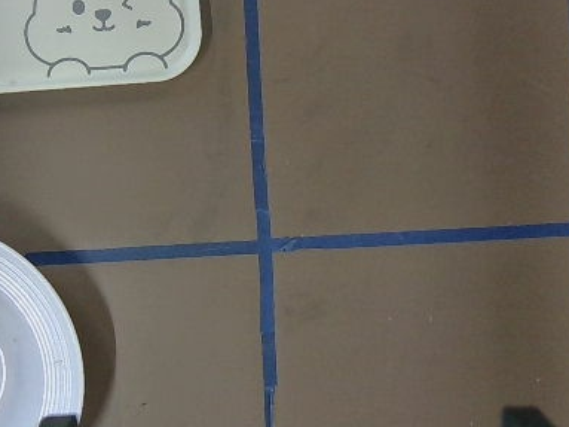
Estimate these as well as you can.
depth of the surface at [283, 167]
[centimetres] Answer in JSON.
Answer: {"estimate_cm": 50.5}
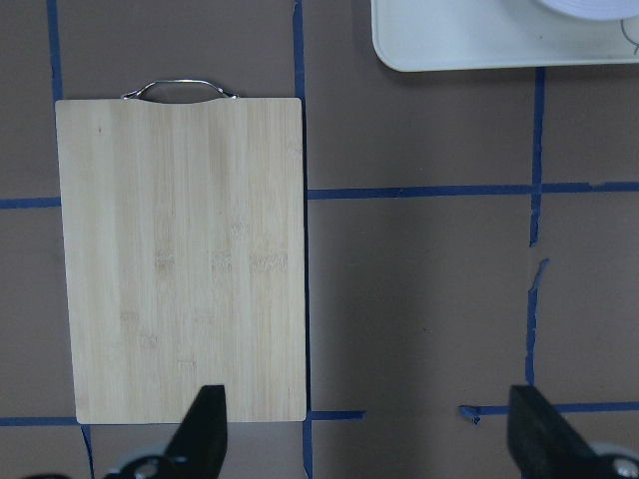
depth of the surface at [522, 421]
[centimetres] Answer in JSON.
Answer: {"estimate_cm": 13.6}
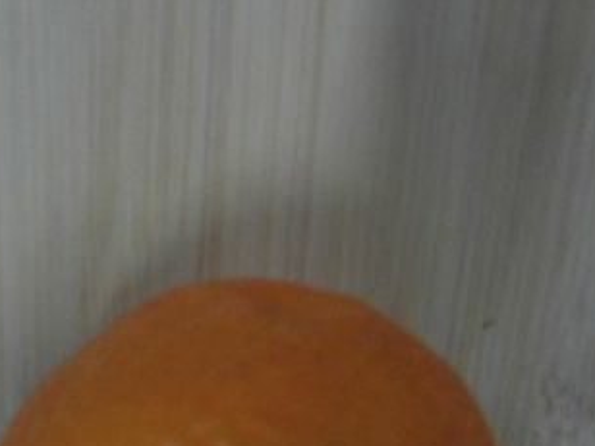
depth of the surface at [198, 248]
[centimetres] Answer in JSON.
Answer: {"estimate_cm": 14.7}
